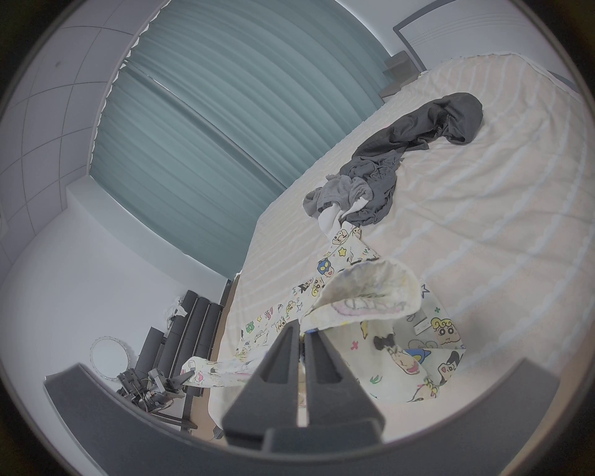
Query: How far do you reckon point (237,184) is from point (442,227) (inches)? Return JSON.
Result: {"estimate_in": 64.7}
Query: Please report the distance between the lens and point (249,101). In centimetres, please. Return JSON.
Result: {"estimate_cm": 106.0}
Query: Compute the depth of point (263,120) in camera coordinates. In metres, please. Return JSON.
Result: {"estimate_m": 1.169}
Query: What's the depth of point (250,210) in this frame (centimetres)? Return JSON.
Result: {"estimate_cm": 170.9}
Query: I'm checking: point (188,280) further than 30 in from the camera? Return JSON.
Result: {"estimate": true}
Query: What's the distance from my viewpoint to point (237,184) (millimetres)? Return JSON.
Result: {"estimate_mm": 1520}
